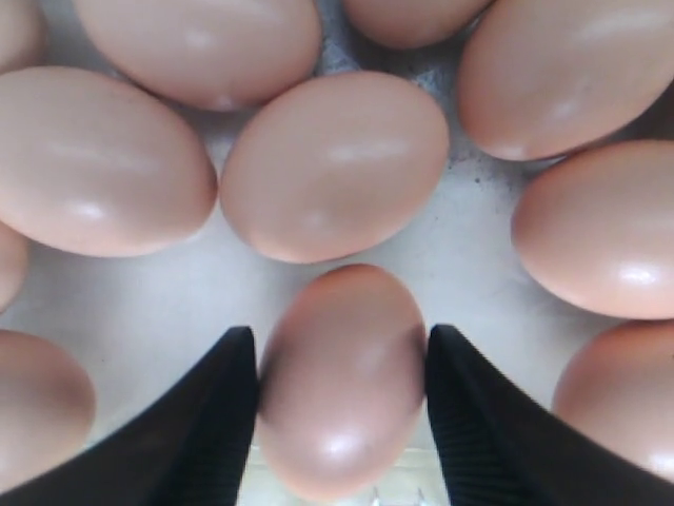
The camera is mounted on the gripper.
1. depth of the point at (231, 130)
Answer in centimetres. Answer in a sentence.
The point at (231, 130) lies at roughly 14.6 centimetres from the camera.
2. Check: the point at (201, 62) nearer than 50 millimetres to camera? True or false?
false
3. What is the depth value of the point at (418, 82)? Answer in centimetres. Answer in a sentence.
The z-distance from the camera to the point at (418, 82) is 14.3 centimetres.
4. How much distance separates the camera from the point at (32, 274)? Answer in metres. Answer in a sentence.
The z-distance from the camera to the point at (32, 274) is 0.150 metres.
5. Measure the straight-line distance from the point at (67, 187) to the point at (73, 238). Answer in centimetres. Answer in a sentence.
The point at (73, 238) lies at a distance from the point at (67, 187) of about 1.2 centimetres.
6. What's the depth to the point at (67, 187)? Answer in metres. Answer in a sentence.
Seen from the camera, the point at (67, 187) lies at a depth of 0.102 metres.
